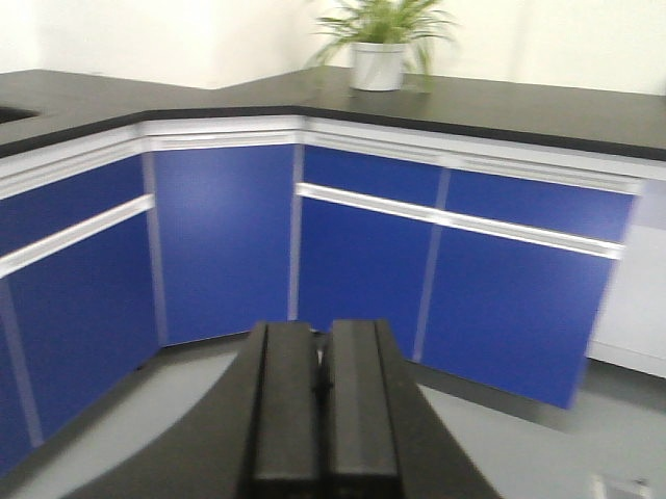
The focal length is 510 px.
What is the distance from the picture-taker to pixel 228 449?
0.07 m

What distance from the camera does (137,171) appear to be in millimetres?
1249

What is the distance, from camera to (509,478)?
1.20m

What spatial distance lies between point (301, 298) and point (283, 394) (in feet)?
4.81

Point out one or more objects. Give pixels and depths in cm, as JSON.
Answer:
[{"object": "potted plant", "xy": [380, 43], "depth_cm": 145.5}]

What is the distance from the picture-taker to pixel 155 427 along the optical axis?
4.205 feet

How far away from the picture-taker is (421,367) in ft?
5.06

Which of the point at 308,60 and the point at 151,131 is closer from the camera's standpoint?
the point at 151,131

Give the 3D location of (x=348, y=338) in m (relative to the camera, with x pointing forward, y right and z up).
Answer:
(0.105, 0.006, -0.023)

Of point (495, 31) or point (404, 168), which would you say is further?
point (495, 31)

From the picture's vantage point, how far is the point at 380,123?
1.21 meters

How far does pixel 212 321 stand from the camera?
1511mm

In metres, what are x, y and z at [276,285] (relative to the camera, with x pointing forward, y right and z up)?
(1.519, -0.126, -0.174)

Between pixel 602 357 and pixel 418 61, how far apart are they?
1.10 m

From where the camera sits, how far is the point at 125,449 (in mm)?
1212

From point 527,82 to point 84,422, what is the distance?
5.340ft

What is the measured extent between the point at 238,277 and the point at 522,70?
111.9cm

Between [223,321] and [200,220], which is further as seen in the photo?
[223,321]
